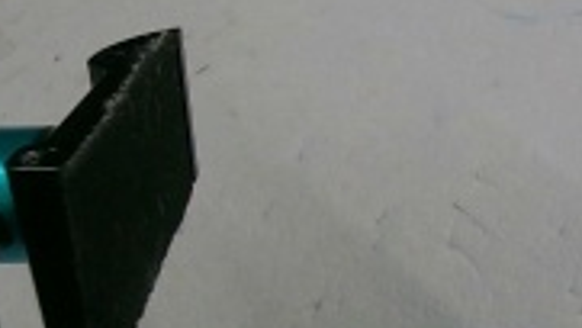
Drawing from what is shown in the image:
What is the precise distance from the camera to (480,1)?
0.214 m

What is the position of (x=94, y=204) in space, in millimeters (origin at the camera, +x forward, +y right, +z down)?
(82, -22, 4)

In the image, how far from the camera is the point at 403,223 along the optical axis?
173 mm

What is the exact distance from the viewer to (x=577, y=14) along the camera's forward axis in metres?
0.208

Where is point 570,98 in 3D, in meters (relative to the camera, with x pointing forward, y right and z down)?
(0.190, 0.080, -0.019)

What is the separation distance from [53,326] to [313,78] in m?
0.131

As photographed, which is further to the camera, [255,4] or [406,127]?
[255,4]

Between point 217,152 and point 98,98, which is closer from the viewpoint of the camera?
point 98,98

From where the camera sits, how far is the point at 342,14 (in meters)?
0.214

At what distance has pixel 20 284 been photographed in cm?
17.2

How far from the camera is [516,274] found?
0.163m

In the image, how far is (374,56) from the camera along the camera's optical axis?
20.4 cm

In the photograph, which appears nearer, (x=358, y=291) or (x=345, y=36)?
(x=358, y=291)

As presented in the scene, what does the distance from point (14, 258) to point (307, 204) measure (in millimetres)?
99

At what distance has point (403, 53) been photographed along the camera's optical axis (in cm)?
20.4

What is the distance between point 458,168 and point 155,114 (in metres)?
0.102

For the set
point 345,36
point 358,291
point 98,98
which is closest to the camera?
point 98,98

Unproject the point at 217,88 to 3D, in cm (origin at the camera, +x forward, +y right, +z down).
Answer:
(20.1, -2.0, -2.2)

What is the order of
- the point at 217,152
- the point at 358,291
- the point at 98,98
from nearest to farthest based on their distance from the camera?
1. the point at 98,98
2. the point at 358,291
3. the point at 217,152

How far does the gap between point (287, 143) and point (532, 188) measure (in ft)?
0.214

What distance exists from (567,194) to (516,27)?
0.197ft

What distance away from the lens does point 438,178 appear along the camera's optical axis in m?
0.180
